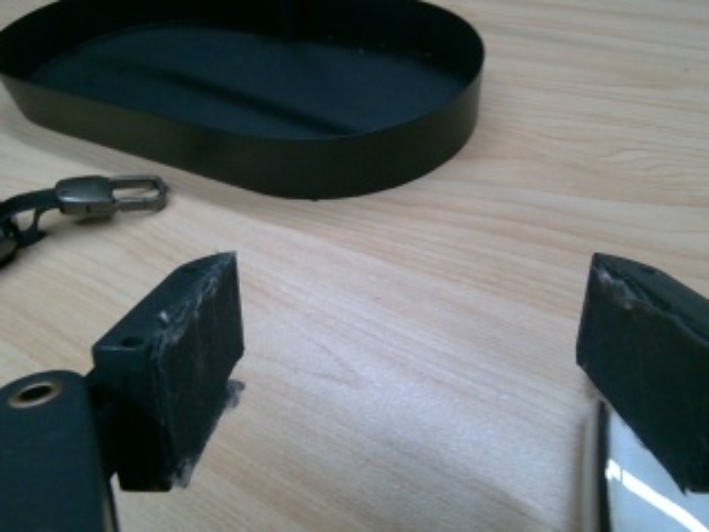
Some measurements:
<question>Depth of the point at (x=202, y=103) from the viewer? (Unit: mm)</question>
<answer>Approx. 275 millimeters.</answer>
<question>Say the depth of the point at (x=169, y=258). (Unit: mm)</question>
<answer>Approx. 193 millimeters.</answer>
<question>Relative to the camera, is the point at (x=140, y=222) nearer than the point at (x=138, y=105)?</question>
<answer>Yes.</answer>
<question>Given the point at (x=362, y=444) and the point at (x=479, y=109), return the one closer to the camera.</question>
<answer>The point at (x=362, y=444).</answer>
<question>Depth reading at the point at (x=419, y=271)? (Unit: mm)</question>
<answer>Approx. 177 millimeters.</answer>
